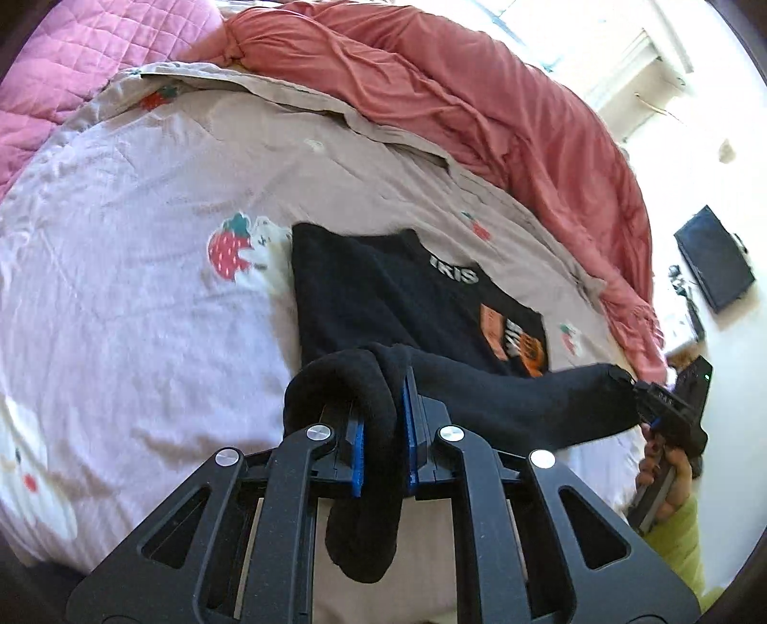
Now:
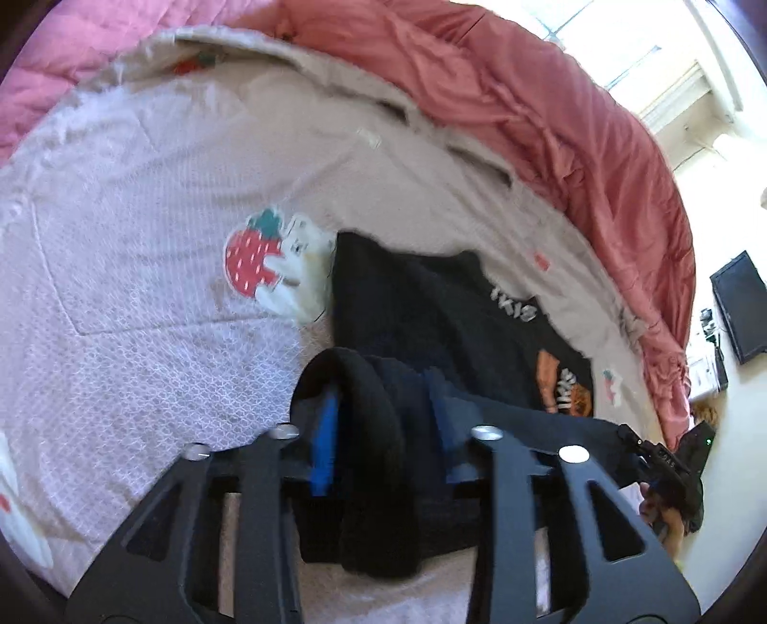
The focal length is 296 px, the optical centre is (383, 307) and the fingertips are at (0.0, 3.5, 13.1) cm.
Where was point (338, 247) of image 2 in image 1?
[294, 238]
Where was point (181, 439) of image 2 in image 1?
[188, 386]
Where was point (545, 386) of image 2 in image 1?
[492, 335]
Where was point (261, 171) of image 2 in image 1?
[228, 185]
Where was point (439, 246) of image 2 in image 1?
[379, 227]
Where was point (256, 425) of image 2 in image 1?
[244, 371]
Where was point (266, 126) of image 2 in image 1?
[228, 146]
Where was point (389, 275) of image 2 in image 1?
[338, 256]
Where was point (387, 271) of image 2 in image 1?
[336, 253]
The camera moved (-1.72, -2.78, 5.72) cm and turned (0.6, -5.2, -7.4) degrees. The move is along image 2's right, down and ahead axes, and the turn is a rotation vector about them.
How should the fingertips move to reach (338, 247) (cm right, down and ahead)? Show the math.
Match in image 1: (294, 238)
Lens distortion: too large to triangulate
Depth ~ 20.5 cm
Right of the camera = (x - centre x) * depth / focal length = (338 - 383) * 20.5 / 296 = -3.1 cm
Down from the camera = (y - centre y) * depth / focal length = (247 - 307) * 20.5 / 296 = -4.2 cm
Offset = (right, down, depth) - fingertips = (-3.1, -4.2, 20.5) - (0.0, 3.5, 13.1) = (-3.1, -7.7, 7.4) cm
If I closed now, would that point be between the fingertips? no
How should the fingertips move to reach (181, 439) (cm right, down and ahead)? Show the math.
Match in image 1: (188, 386)
Lens distortion: too large to triangulate
Depth ~ 11.2 cm
Right of the camera ~ -10.1 cm
Down from the camera ~ 6.6 cm
Offset = (right, down, depth) - fingertips = (-10.1, 6.6, 11.2) - (0.0, 3.5, 13.1) = (-10.1, 3.1, -1.9) cm
If I closed now, would that point be between the fingertips? no
